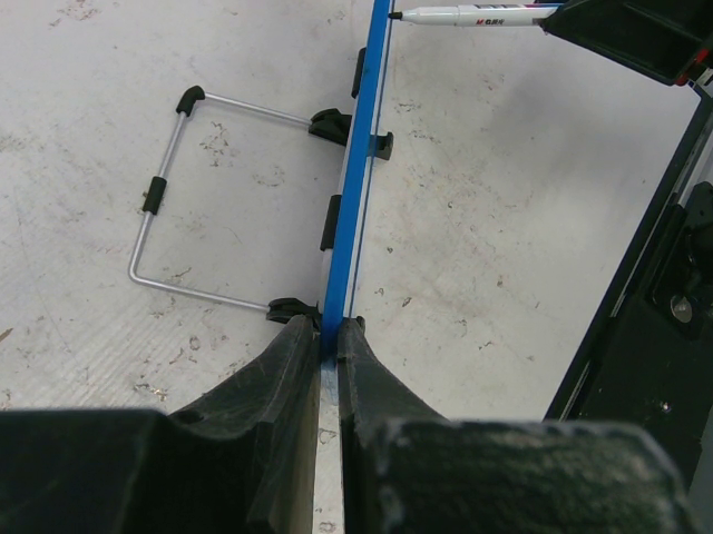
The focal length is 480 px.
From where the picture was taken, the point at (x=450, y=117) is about 46 cm away.
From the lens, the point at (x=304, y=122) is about 40 cm away.
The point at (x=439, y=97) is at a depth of 46 cm.
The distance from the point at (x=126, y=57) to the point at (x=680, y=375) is 57 cm.
